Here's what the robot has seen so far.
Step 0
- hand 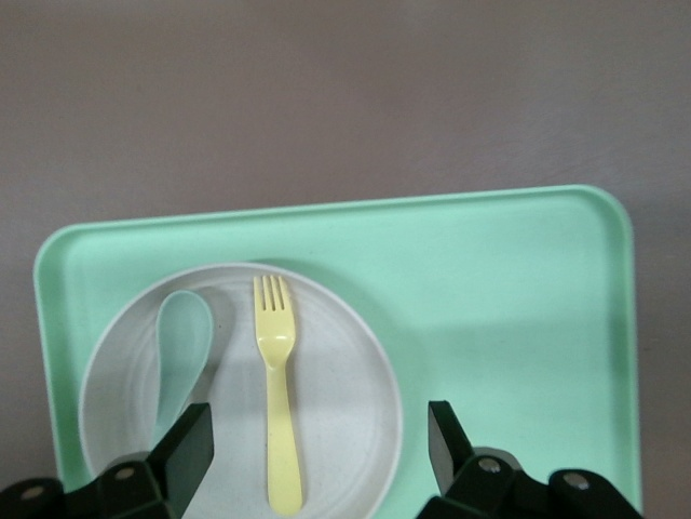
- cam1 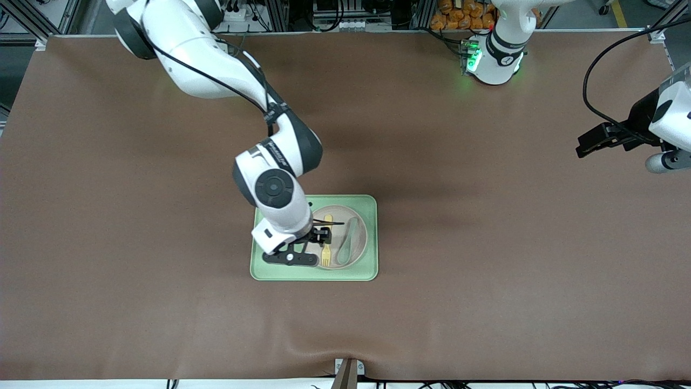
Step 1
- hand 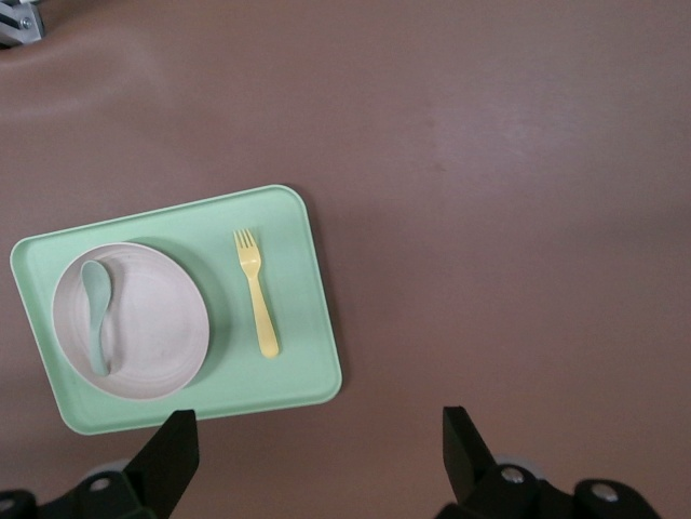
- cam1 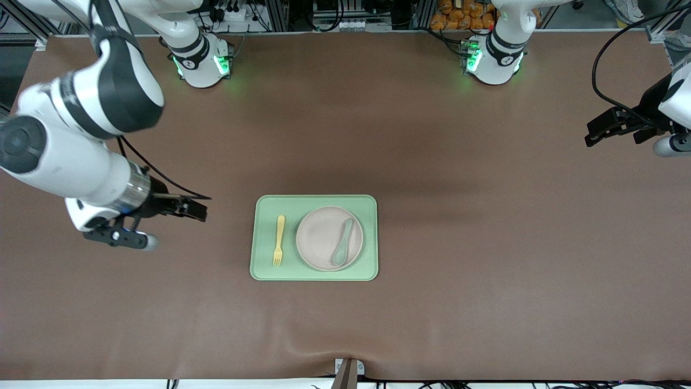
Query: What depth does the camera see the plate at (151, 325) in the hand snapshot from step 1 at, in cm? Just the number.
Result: 51.8
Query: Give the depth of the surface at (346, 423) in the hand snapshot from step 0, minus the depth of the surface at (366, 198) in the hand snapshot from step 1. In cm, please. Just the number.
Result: -19.4
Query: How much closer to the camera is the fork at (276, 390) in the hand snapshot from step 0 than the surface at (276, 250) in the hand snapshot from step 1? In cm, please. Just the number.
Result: 21.8
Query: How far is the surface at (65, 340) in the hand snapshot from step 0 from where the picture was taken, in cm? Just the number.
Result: 27.9
